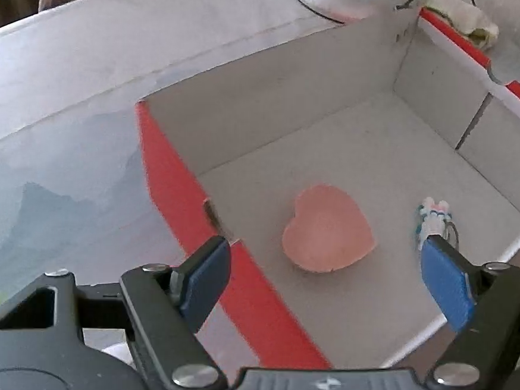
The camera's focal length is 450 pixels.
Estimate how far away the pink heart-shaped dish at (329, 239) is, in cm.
34.4
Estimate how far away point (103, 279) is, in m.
0.28
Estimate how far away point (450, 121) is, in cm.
42.5
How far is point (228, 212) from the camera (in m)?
0.34
